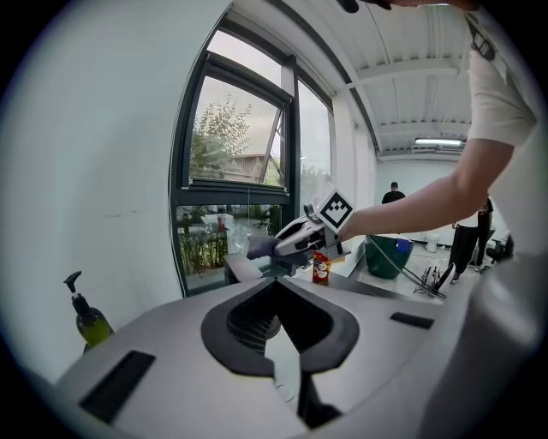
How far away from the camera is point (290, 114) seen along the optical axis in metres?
0.879

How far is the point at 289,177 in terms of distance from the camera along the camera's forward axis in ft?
3.063

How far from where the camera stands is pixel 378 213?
0.225 metres

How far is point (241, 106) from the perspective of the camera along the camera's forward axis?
68.9 centimetres

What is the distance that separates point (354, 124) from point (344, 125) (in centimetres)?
110.4

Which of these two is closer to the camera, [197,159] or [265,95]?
[197,159]

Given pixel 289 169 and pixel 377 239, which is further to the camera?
pixel 377 239

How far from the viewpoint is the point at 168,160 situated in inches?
10.54

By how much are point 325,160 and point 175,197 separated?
1717mm

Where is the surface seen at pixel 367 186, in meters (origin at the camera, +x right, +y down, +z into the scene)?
(1.634, -0.518, 1.970)

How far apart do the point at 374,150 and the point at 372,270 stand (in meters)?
3.216

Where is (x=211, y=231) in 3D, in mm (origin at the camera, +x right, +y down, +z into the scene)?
(-397, 96, 764)

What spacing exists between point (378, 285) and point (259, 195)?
78.58 inches

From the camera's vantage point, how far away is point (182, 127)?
0.428m

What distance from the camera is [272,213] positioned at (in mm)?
1052

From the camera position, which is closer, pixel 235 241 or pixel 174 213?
pixel 174 213

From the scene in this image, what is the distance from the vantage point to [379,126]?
2147mm

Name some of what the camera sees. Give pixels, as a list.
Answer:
- window (232,166)
